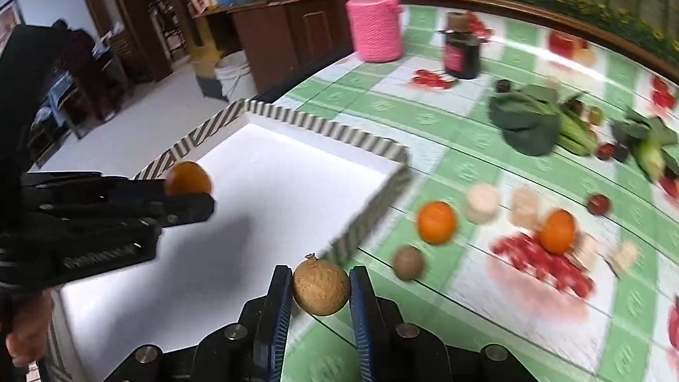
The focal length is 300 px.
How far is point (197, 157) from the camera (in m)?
0.33
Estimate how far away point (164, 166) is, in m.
0.30
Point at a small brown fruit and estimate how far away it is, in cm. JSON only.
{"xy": [322, 287], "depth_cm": 10.8}
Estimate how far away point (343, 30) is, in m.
1.32
